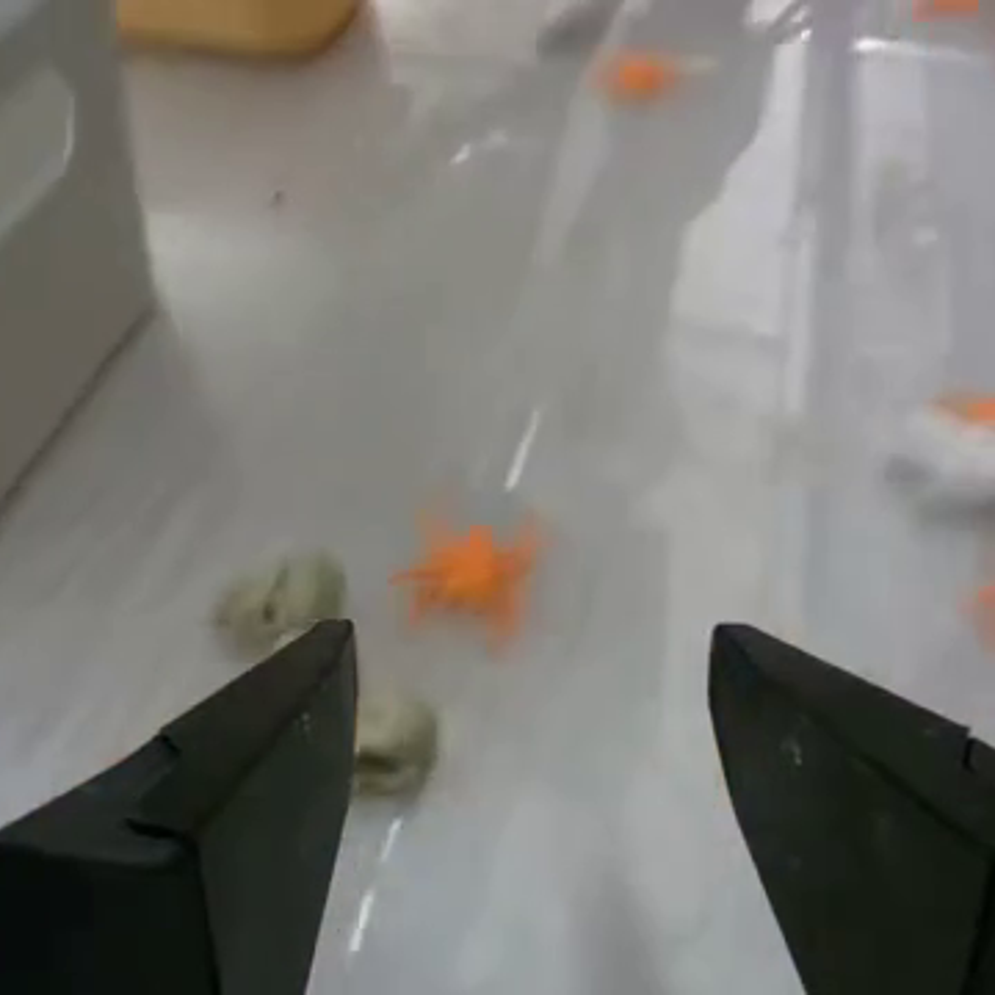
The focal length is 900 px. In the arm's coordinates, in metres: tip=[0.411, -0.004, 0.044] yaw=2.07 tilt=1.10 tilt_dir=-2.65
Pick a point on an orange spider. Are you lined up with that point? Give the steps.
Orange spider: at (468, 576)
Going straight down, the gripper lands at: (513, 821)
Offset right in the picture ≈ -0.007 m
Offset up in the picture ≈ 0.048 m
Picture right, in the arm's axes = (cos(yaw), sin(yaw)) = (cos(2.07), sin(2.07)) = (-0.479, 0.878)
Picture up, in the arm's axes = (-sin(yaw), cos(yaw)) = (-0.878, -0.479)
Move = offset right × picture right + offset up × picture up = -0.007 × (-0.479, 0.878) + 0.048 × (-0.878, -0.479) = (-0.039, -0.029) m
Goal = tip + move = (0.411, -0.004) + (-0.039, -0.029) = (0.372, -0.033) m
Length of the move = √((-0.039)² + (-0.029)²) = 0.049 m
Lined up (within 0.02 m)? 0.049 ≥ 0.02, so no
